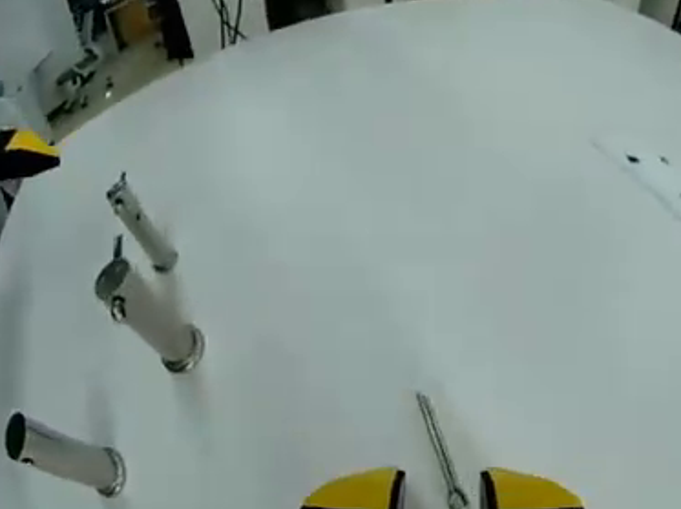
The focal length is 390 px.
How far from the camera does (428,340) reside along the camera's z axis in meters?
0.17

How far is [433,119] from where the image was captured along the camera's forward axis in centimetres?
27.7

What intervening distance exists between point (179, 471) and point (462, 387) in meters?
0.14

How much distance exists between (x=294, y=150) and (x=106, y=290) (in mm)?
178

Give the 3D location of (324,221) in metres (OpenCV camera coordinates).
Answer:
(-0.010, -0.019, 0.224)

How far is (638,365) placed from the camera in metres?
0.13

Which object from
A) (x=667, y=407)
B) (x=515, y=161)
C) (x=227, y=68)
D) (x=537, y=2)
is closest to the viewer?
(x=667, y=407)

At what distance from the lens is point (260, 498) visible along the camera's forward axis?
13.4 cm

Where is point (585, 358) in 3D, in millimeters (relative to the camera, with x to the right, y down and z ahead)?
(108, 45, 143)

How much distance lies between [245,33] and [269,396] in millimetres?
1990

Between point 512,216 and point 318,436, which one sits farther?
point 512,216

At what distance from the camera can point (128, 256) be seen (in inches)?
9.57

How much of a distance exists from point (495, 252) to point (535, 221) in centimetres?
3.6

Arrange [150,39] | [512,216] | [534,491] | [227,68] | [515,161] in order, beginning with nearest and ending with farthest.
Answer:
[534,491] → [512,216] → [515,161] → [227,68] → [150,39]

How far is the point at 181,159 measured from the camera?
1.003ft

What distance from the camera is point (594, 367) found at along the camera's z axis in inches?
5.47

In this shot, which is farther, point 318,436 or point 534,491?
point 318,436

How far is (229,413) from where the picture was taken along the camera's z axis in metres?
0.16

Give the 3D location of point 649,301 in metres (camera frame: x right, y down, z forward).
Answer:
(0.157, 0.021, 0.152)

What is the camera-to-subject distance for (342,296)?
18.9 cm

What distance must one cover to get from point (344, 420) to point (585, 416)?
0.338 ft

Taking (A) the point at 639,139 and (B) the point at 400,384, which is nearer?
(B) the point at 400,384

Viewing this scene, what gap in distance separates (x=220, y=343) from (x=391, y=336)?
86 mm
